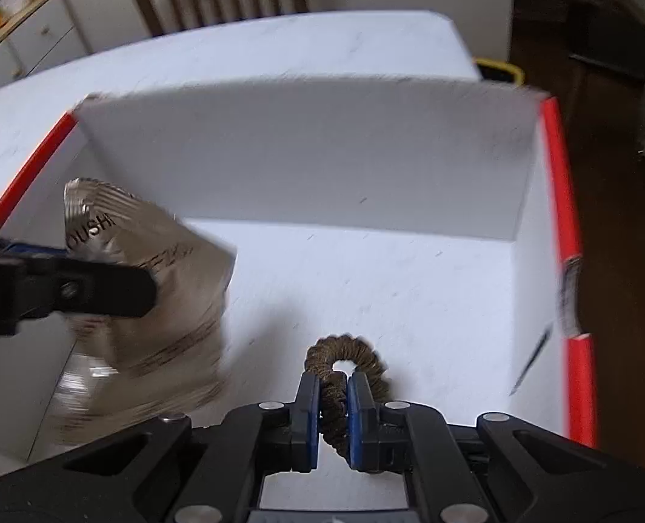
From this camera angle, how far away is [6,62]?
0.86m

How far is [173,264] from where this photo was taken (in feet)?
0.61

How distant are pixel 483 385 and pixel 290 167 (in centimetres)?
16.1

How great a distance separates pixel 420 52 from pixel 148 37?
1.10m

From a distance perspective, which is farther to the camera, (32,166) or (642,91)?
(642,91)

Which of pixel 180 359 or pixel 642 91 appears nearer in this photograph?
pixel 180 359

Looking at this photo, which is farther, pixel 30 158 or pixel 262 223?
pixel 262 223

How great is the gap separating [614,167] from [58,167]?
1.54 meters

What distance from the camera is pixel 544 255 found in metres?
0.17

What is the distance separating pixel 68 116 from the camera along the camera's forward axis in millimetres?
248

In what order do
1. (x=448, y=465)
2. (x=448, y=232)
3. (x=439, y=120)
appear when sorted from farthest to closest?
(x=448, y=232) → (x=439, y=120) → (x=448, y=465)

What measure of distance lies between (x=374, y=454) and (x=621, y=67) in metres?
1.21

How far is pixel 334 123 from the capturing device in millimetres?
227

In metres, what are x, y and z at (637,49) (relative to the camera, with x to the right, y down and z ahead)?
(0.871, -0.603, 0.937)

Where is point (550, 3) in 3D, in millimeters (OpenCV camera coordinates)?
(1256, -1454, 2003)

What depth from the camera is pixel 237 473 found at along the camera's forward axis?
67 mm

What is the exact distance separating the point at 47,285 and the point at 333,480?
0.16 m

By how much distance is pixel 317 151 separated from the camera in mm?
245

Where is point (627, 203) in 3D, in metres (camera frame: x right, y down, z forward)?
(0.943, -0.190, 1.170)

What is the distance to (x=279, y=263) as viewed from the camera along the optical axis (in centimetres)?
28.3

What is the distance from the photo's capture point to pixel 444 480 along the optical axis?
0.210ft

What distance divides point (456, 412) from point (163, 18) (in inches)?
48.12

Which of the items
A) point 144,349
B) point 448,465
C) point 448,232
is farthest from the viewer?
point 448,232
